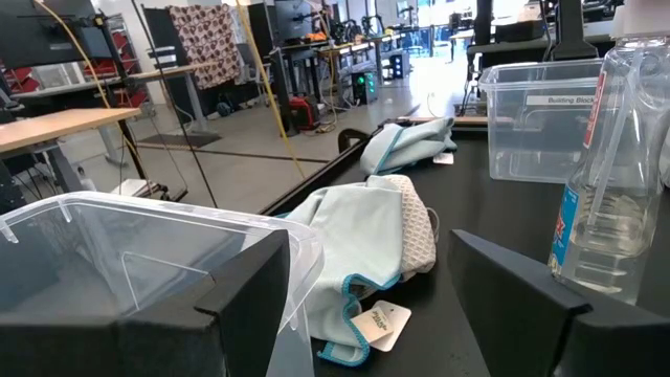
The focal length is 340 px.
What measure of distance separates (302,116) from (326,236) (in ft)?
11.062

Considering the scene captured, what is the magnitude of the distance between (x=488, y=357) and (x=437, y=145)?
563 mm

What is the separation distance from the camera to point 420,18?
13.923ft

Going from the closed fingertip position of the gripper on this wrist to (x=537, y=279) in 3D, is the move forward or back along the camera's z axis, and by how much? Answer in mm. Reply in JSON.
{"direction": "back", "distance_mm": 38}

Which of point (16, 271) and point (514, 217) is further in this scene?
point (514, 217)

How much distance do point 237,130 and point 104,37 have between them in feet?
7.366

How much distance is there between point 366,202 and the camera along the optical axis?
34.5 centimetres

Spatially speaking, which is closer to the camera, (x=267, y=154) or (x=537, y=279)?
(x=537, y=279)

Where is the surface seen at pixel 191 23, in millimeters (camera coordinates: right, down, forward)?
(-1644, -1886, 3764)

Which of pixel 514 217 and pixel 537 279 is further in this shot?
pixel 514 217

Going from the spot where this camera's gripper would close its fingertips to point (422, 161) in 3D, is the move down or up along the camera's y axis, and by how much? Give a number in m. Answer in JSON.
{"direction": "up", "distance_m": 0.075}

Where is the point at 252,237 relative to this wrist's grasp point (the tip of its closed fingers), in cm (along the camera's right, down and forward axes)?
(-5.8, 0.6, 8.2)

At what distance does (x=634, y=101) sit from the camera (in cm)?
20.5

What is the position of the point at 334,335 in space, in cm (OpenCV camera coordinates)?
(-0.3, 11.8, 27.9)

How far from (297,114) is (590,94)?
3.317m

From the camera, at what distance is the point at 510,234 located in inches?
15.59

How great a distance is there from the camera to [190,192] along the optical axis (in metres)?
2.598

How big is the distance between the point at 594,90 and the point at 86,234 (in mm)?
558

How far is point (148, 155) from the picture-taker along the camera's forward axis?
142.47 inches

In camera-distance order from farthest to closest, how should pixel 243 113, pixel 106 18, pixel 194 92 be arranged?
pixel 243 113, pixel 194 92, pixel 106 18

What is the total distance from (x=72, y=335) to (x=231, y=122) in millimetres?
4863

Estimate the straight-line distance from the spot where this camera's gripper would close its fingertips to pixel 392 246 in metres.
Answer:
0.220

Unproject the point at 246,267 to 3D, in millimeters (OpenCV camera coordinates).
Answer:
(-21, 17, 77)

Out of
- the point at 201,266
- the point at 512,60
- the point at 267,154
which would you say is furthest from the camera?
the point at 267,154

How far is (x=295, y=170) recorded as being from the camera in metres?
2.772

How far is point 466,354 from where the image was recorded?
10.45 inches

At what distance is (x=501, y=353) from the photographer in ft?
0.257
